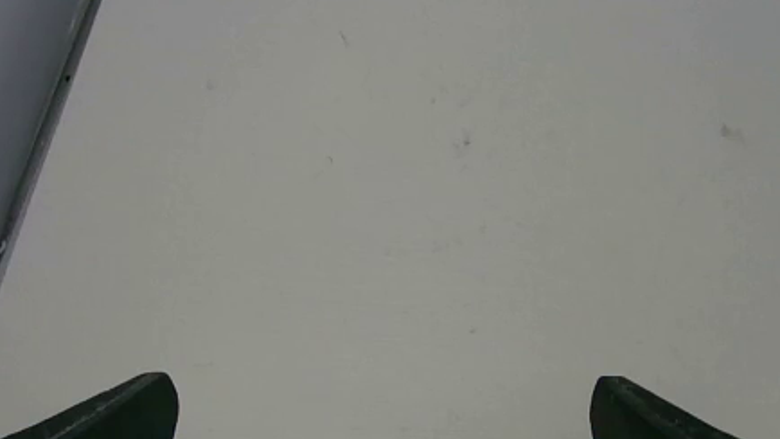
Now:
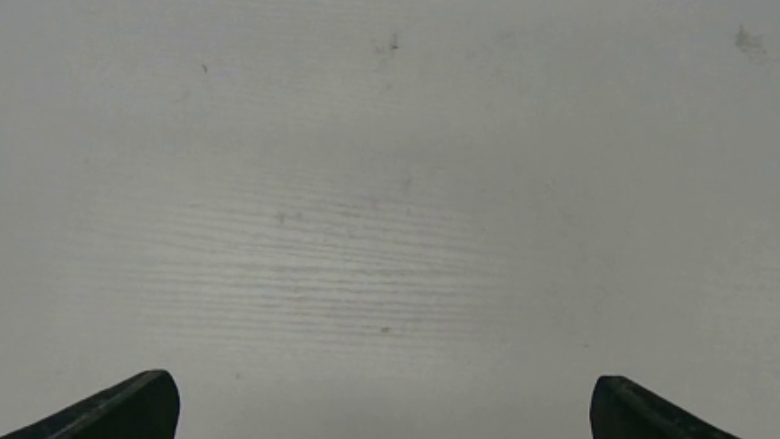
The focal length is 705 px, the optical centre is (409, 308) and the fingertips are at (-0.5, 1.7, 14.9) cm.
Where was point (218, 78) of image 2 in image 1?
[341, 165]
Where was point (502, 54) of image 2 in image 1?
[548, 144]
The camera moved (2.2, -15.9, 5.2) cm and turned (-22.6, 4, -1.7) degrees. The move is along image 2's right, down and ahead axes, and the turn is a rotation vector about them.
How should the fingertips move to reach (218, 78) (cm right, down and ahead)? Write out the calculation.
In image 1: (341, 165)
Lens distortion: small
With the camera's turn undone = (341, 165) rotated by (22.6, -4, 1.7) degrees = (283, -176)
Disparity in y = -176 − 78 = -254 px
Pixels from centre = -176 − 308 = -484 px
Depth = (focal length × move down − pixels from centre × move ahead) / disparity = (705 × (-15.9) − (-484) × 5.2) / (-254) = (-11209.5 − (-2516.8)) / (-254) = -8692.7 / (-254) = 34.2 cm
Right of the camera = (x − centre x) × depth / focal length = (218 − 409) × 34.2 / 705 = -9.3 cm
Down from the camera = (y − centre y) × depth / focal length = (78 − 308) × 34.2 / 705 = -11.2 cm
From the fingertips = (right, down, depth) − fingertips = (-9.3, -11.2, 34.2) − (-0.5, 1.7, 14.9) = (-8.8, -12.9, 19.3) cm
Between the fingers? no
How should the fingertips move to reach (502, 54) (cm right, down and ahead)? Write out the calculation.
In image 1: (548, 144)
Lens distortion: small
With the camera's turn undone = (548, 144) rotated by (22.6, -4, 1.7) degrees = (529, -189)
Disparity in y = -189 − 54 = -243 px
Pixels from centre = -189 − 308 = -497 px
Depth = (focal length × move down − pixels from centre × move ahead) / disparity = (705 × (-15.9) − (-497) × 5.2) / (-243) = (-11209.5 − (-2584.4)) / (-243) = -8625.1 / (-243) = 35.5 cm
Right of the camera = (x − centre x) × depth / focal length = (502 − 409) × 35.5 / 705 = 4.7 cm
Down from the camera = (y − centre y) × depth / focal length = (54 − 308) × 35.5 / 705 = -12.8 cm
From the fingertips = (right, down, depth) − fingertips = (4.7, -12.8, 35.5) − (-0.5, 1.7, 14.9) = (5.2, -14.5, 20.6) cm
Between the fingers? no
